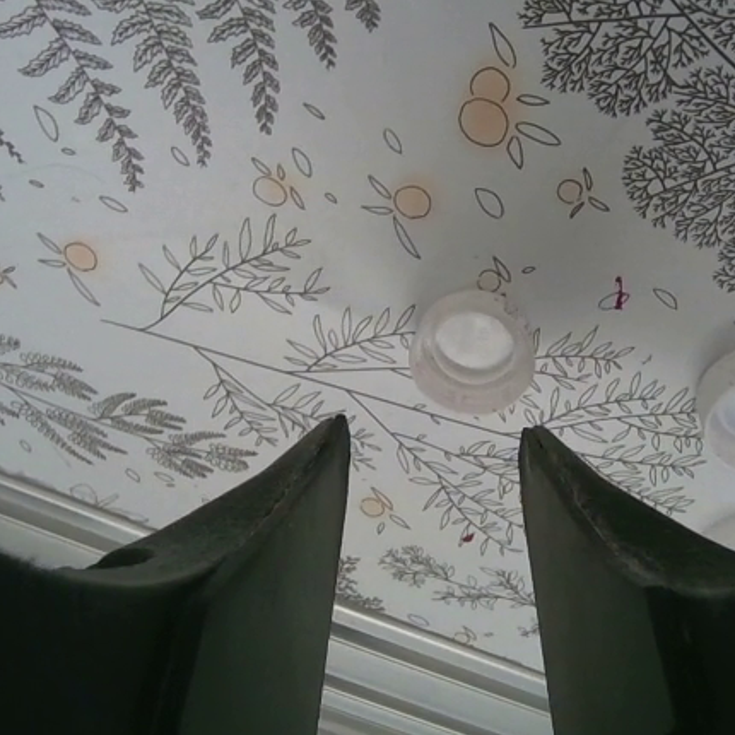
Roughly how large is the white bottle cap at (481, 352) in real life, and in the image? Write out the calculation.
Physical size ≈ 3.1 cm
Edges: (411, 352), (532, 352)
Size in the image = 532 - 411 = 121 px
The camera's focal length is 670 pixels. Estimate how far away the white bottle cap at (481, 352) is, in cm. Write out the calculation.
Distance = focal length * physical size / size in the image = 670 * 3.1 / 121 = 17.2 cm
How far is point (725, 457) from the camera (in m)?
0.162
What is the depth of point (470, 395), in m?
0.179
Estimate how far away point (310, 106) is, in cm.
14.8
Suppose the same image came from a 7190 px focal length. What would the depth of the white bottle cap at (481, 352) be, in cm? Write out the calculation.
Distance = focal length * physical size / size in the image = 7190 * 3.1 / 121 = 184.2 cm
